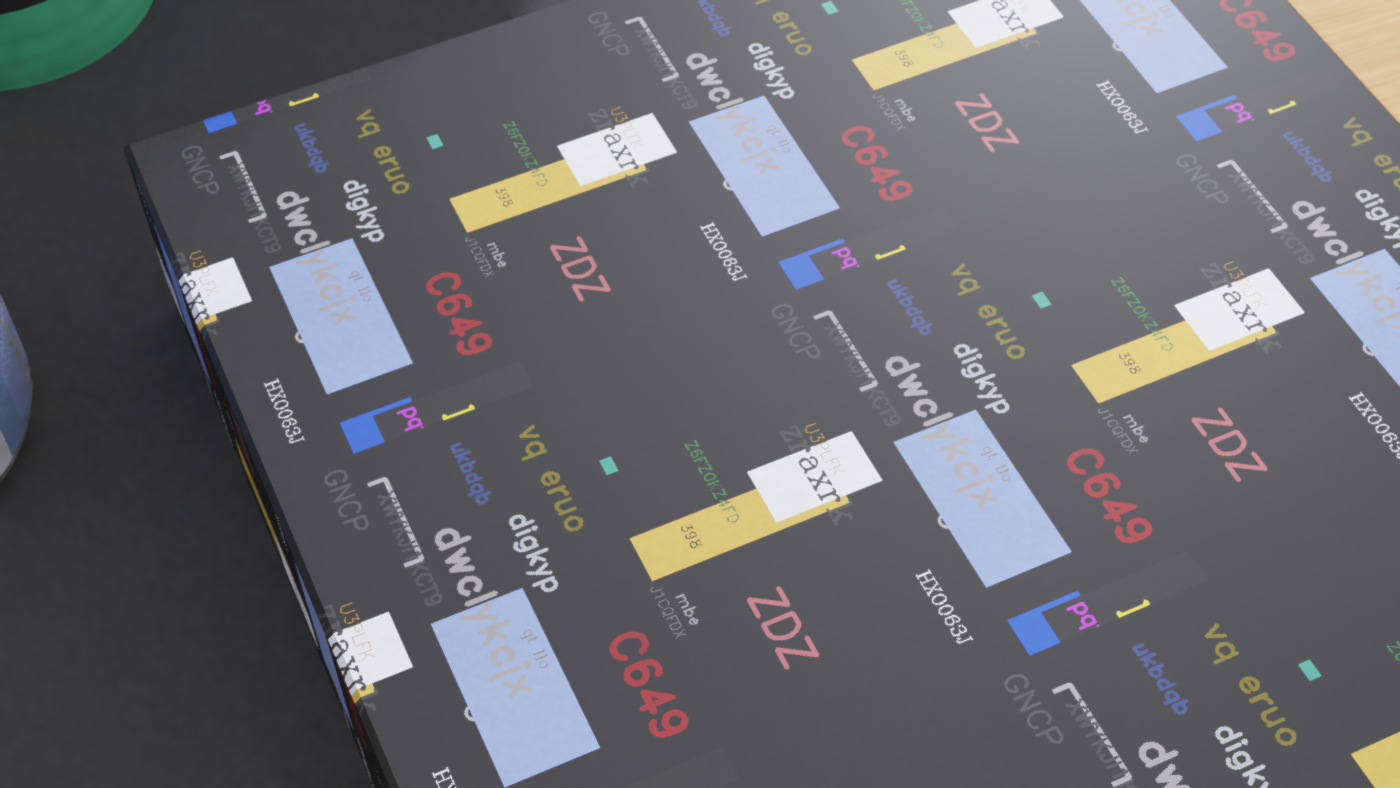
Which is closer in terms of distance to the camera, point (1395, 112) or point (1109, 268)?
point (1109, 268)

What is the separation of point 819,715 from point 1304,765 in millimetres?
50

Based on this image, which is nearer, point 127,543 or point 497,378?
point 497,378

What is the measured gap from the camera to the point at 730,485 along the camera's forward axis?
0.833ft

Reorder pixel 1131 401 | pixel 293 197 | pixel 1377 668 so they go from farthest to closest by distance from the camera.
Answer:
pixel 293 197 → pixel 1131 401 → pixel 1377 668

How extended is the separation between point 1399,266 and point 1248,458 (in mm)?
36

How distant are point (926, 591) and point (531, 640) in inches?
1.71

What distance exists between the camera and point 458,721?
9.30 inches

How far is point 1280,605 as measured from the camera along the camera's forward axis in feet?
0.80

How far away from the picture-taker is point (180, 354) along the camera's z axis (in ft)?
1.02

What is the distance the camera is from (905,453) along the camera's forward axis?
0.840ft

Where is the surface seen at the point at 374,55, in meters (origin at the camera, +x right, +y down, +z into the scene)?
(-0.050, -0.052, 0.345)

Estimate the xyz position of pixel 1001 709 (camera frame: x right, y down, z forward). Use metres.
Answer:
(0.032, 0.033, 0.236)

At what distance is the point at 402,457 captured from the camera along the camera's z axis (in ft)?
0.84

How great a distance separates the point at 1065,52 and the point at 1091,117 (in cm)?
1.2

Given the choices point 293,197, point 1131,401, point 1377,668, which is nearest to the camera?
point 1377,668

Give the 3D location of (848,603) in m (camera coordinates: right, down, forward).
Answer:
(0.016, 0.023, 0.244)

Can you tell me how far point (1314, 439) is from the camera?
256mm

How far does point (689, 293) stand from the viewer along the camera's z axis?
271 millimetres

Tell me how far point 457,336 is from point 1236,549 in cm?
9.4

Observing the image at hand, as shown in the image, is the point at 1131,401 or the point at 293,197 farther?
the point at 293,197

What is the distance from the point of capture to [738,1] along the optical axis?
0.991 ft
